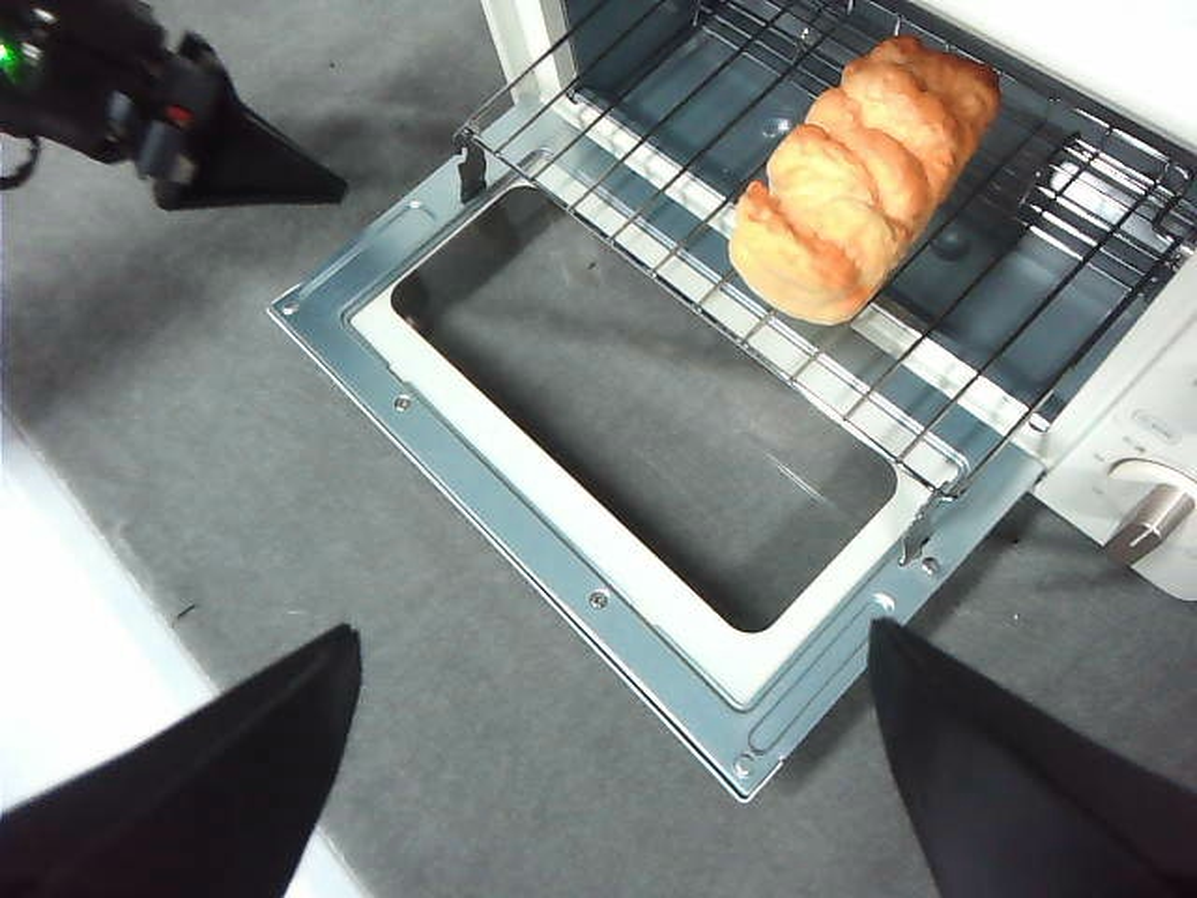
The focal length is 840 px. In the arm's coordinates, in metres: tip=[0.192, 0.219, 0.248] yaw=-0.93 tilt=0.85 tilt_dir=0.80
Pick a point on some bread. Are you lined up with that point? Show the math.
Bread: at (879, 154)
Going straight down, the gripper lands at: (713, 790)
Offset right in the picture ≈ 0.068 m
Offset up in the picture ≈ 0.179 m
Picture right, in the arm's axes = (cos(yaw), sin(yaw)) = (cos(-0.93), sin(-0.93)) = (0.598, -0.802)
Picture up, in the arm's axes = (-sin(yaw), cos(yaw)) = (0.802, 0.598)
Move = offset right × picture right + offset up × picture up = 0.068 × (0.598, -0.802) + 0.179 × (0.802, 0.598) = (0.184, 0.053) m
Target = tip + move = (0.192, 0.219) + (0.184, 0.053) = (0.376, 0.272) m
Distance to move = √(0.184² + 0.053²) = 0.191 m
Lined up (within 0.02 m)? 0.191 ≥ 0.02, so no
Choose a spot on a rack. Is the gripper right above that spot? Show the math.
Rack: at (633, 120)
Going straight down, the gripper lands at: (713, 790)
Offset right in the picture ≈ -0.024 m
Offset up in the picture ≈ 0.301 m
Picture right, in the arm's axes = (cos(yaw), sin(yaw)) = (cos(-0.93), sin(-0.93)) = (0.598, -0.802)
Picture up, in the arm's axes = (-sin(yaw), cos(yaw)) = (0.802, 0.598)
Move = offset right × picture right + offset up × picture up = -0.024 × (0.598, -0.802) + 0.301 × (0.802, 0.598) = (0.227, 0.199) m
Target = tip + move = (0.192, 0.219) + (0.227, 0.199) = (0.419, 0.418) m
Distance to move = √(0.227² + 0.199²) = 0.302 m
Lined up (within 0.02 m)? 0.302 ≥ 0.02, so no
